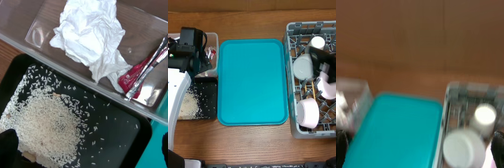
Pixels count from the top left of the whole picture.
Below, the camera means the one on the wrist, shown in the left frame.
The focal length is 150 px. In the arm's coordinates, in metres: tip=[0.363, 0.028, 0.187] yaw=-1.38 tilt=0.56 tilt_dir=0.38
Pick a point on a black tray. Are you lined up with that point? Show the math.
Black tray: at (123, 140)
Going straight down, the gripper lands at: (102, 112)
Gap right in the image ≈ 0.039 m
Gap up in the image ≈ -0.049 m
Image right, in the arm's axes = (cos(yaw), sin(yaw)) = (cos(-1.38), sin(-1.38)) = (0.190, -0.982)
Image up, in the arm's axes = (-sin(yaw), cos(yaw)) = (0.982, 0.190)
Move = gap right × image right + gap up × image up = 0.039 × (0.190, -0.982) + (-0.049) × (0.982, 0.190) = (-0.041, -0.048) m
Goal = tip + move = (0.363, 0.028) + (-0.041, -0.048) = (0.322, -0.020) m
Distance to move = √((-0.041)² + (-0.048)²) = 0.063 m
Lined up (within 0.02 m)? 0.063 ≥ 0.02, so no
